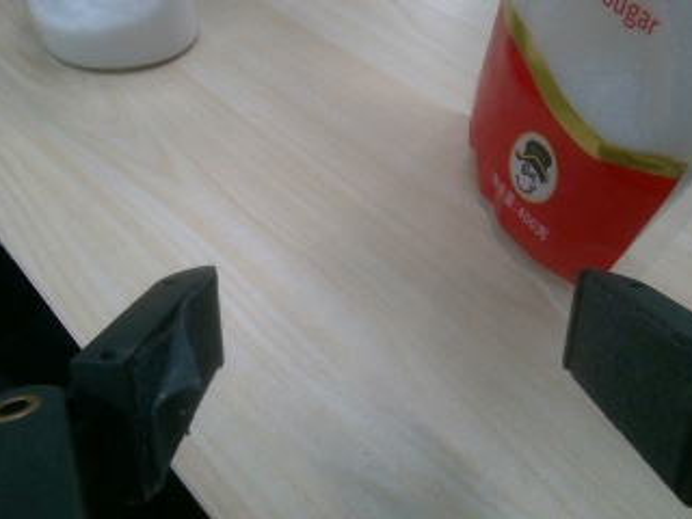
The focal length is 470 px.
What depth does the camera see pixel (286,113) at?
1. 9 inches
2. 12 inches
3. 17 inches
1
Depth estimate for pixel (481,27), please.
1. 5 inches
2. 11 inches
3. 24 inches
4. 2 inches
2
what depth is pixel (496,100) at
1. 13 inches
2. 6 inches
2
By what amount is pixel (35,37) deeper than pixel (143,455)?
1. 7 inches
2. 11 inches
1
